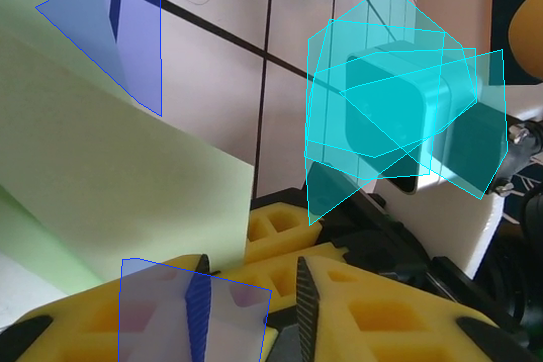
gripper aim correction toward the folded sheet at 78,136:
left by 4 cm, up by 3 cm
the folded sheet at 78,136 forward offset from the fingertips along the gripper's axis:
2 cm
